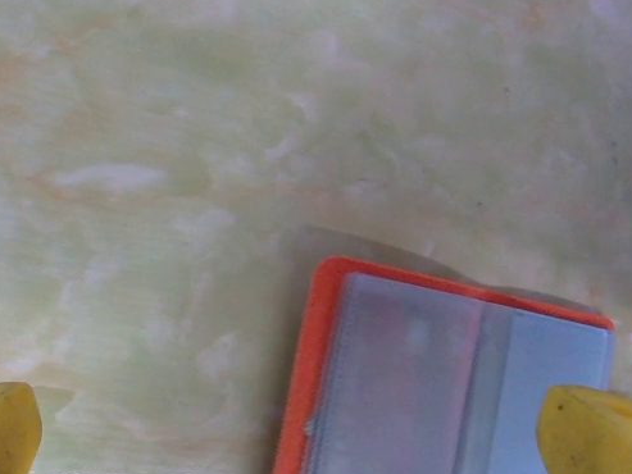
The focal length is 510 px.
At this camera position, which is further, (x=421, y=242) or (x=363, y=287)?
(x=421, y=242)

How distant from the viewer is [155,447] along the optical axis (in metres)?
0.147

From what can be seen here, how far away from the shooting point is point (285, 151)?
16.2 centimetres

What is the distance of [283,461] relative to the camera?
0.515 ft

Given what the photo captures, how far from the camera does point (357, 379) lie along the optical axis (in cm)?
16.0

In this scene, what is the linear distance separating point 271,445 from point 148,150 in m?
0.100

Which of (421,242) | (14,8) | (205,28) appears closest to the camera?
(14,8)

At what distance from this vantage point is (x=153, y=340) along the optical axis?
0.146 meters

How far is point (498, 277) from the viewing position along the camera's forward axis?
0.659ft

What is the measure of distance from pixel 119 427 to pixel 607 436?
121 mm

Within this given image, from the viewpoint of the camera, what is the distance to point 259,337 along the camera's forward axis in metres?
0.160

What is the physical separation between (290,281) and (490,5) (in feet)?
0.438

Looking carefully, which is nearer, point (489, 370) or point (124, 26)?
point (124, 26)

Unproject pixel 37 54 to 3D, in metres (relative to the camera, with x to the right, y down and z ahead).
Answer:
(-0.076, -0.050, 0.131)

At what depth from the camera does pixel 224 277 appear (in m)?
0.155

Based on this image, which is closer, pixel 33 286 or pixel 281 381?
pixel 33 286

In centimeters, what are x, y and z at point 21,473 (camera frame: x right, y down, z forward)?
(-5.2, 4.2, 8.6)

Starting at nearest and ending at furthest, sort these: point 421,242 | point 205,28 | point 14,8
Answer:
point 14,8, point 205,28, point 421,242

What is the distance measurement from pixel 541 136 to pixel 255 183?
0.408 feet

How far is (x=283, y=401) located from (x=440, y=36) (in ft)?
0.464

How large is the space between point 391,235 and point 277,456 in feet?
0.270

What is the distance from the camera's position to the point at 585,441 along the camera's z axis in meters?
0.083

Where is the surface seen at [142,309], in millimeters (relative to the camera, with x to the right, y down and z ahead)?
(-51, 21, 144)
